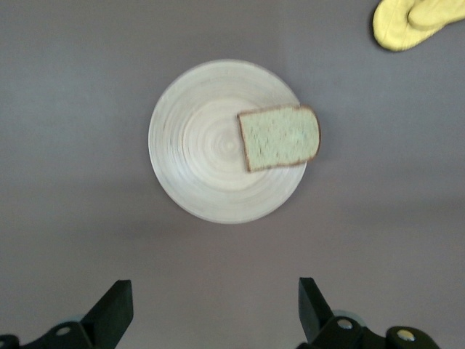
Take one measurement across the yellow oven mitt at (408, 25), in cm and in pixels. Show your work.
Actual span: about 12.7 cm
Endpoints: (372, 25), (445, 25)
Span in pixels = 445 - 372 = 73 px
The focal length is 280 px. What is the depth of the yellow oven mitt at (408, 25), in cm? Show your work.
Distance from the camera = focal length * actual span / span in pixels = 280 * 12.7 / 73 = 48.7 cm
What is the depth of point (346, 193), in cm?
57.5
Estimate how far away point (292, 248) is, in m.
0.60
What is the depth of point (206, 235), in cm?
60.1
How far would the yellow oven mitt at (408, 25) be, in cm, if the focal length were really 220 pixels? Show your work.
Distance from the camera = focal length * actual span / span in pixels = 220 * 12.7 / 73 = 38.3 cm
